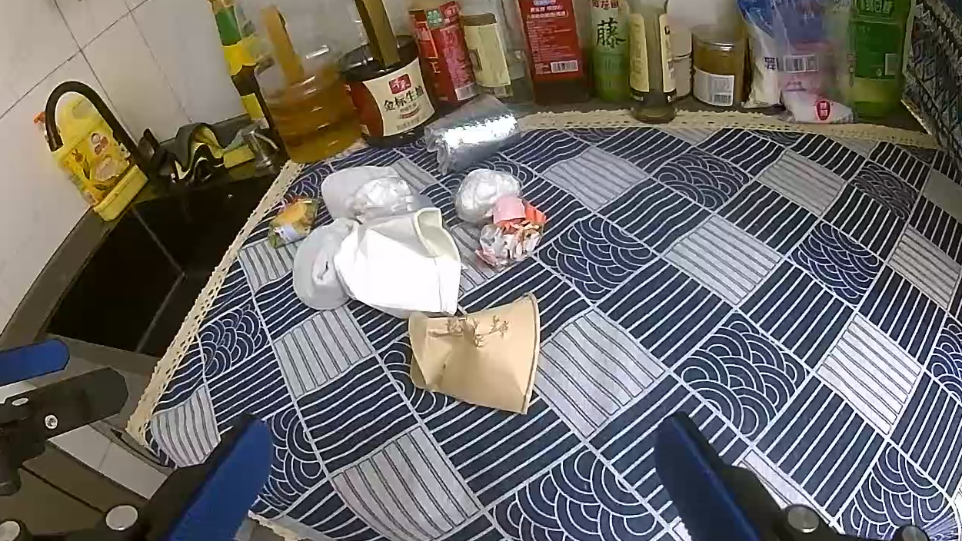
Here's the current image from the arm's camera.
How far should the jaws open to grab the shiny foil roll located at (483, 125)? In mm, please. Approx. 55 mm
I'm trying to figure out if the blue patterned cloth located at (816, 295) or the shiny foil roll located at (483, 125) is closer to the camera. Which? The blue patterned cloth
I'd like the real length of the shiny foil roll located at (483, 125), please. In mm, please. Approx. 90 mm
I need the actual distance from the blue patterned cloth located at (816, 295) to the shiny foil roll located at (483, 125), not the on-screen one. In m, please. Approx. 0.342 m
